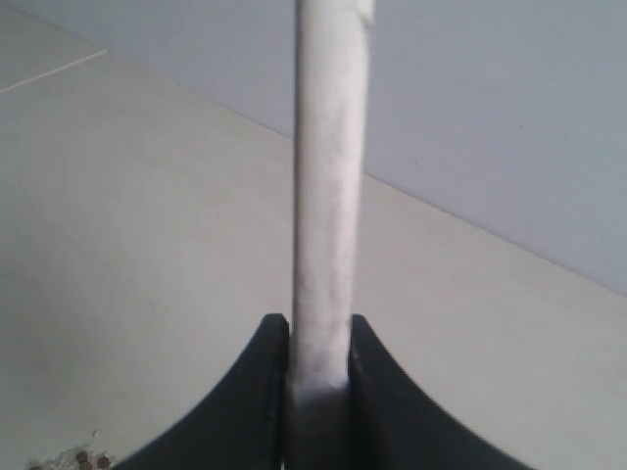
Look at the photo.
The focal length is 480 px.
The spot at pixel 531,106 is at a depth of 0.391 metres.
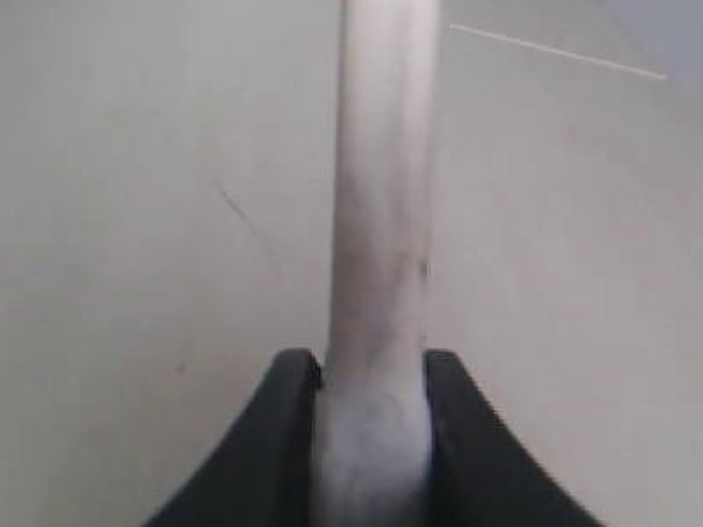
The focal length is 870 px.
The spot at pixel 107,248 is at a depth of 0.357 metres.
